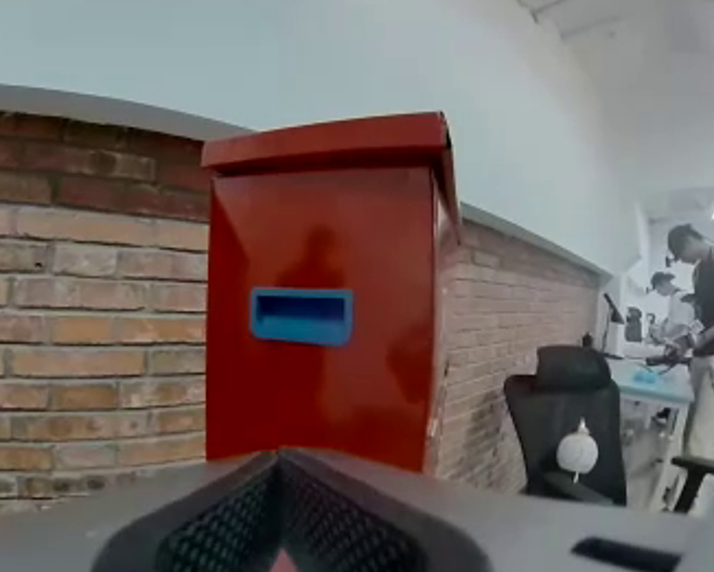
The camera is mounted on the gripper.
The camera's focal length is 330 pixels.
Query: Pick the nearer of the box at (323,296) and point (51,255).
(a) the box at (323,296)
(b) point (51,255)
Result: a
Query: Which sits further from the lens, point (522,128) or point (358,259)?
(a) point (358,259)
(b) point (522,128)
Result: b
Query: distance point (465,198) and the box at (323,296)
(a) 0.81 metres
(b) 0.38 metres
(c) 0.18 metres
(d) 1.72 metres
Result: a
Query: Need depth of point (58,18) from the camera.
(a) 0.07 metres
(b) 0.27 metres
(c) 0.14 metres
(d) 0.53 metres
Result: b
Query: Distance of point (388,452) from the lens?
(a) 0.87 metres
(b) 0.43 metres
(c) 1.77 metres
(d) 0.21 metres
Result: d
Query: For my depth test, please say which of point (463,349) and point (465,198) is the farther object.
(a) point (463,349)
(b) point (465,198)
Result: a
